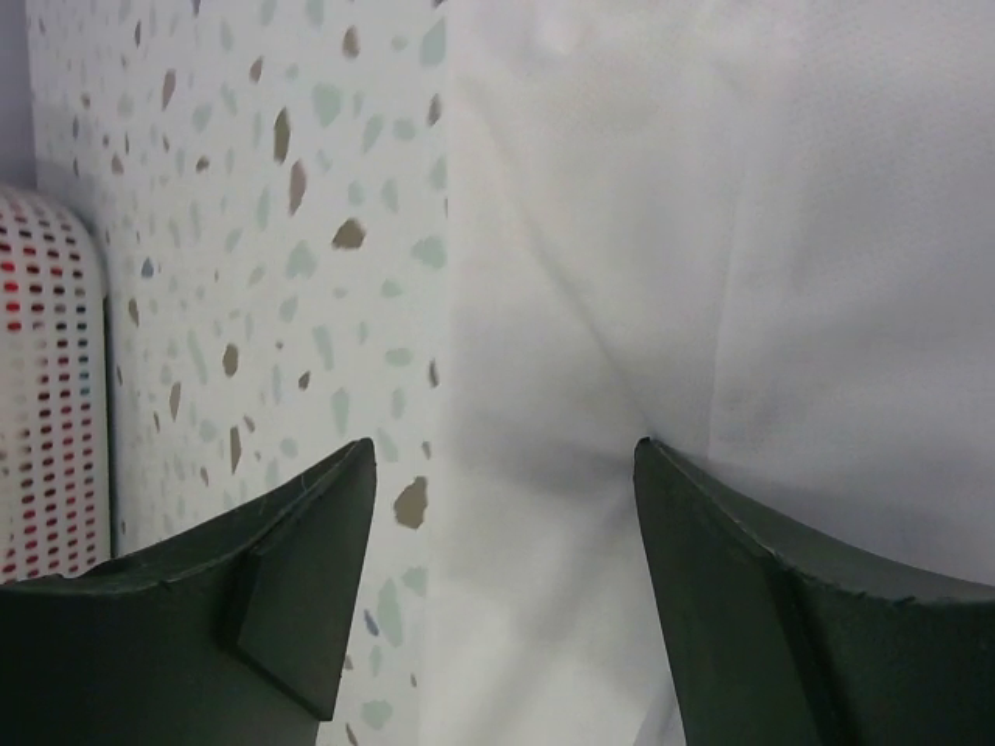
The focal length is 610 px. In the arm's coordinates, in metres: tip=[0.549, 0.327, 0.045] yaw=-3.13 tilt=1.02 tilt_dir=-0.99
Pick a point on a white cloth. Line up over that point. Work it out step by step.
White cloth: at (723, 202)
Going straight down, the gripper lands at: (569, 441)
Offset right in the image ≈ 0.044 m
Offset up in the image ≈ 0.058 m
Image right, in the arm's axes = (cos(yaw), sin(yaw)) = (cos(-3.13), sin(-3.13)) = (-1.000, -0.012)
Image up, in the arm's axes = (-sin(yaw), cos(yaw)) = (0.012, -1.000)
Move = offset right × image right + offset up × image up = 0.044 × (-1.000, -0.012) + 0.058 × (0.012, -1.000) = (-0.043, -0.059) m
Target = tip + move = (0.549, 0.327) + (-0.043, -0.059) = (0.506, 0.268) m
Distance to move = √((-0.043)² + (-0.059)²) = 0.073 m
Lined up before moving (within 0.02 m)? 0.073 ≥ 0.02, so no
